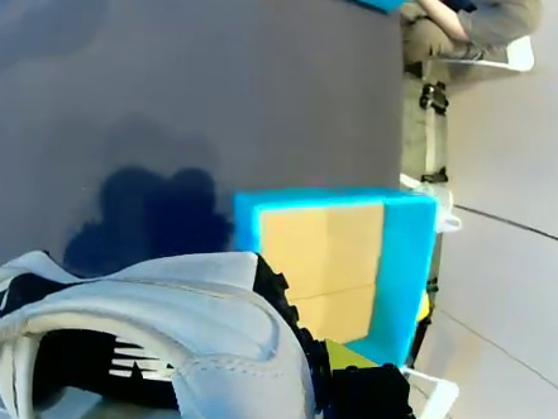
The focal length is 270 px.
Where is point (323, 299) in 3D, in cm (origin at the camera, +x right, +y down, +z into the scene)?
(8.8, 17.9, 50.7)

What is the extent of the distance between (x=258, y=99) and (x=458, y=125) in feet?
4.978

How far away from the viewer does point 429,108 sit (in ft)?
4.769

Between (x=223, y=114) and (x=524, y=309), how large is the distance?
166.7 centimetres

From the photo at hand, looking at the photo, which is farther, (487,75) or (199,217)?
(487,75)

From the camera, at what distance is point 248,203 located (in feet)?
1.052

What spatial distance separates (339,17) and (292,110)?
22.8 centimetres

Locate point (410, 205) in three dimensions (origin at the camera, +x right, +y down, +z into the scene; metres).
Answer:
(0.234, -0.012, 0.437)

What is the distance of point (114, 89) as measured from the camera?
1.061 ft

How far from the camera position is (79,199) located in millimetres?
336

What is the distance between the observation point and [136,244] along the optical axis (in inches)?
14.98

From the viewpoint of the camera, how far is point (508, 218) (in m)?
1.051

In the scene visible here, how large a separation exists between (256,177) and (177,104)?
6.81 inches

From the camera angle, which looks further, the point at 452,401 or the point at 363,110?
the point at 452,401

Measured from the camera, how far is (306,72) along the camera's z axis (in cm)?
41.4

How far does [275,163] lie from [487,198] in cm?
140.6

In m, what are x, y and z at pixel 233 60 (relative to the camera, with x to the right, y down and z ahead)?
(-0.076, -0.239, 0.373)

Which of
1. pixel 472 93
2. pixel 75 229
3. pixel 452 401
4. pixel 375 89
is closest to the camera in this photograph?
pixel 75 229

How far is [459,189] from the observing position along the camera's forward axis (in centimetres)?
138.9

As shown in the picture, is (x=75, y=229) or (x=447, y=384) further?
(x=447, y=384)

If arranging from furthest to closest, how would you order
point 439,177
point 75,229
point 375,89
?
point 439,177, point 375,89, point 75,229

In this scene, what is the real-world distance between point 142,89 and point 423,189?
158.8 centimetres

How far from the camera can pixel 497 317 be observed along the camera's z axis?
110.7cm
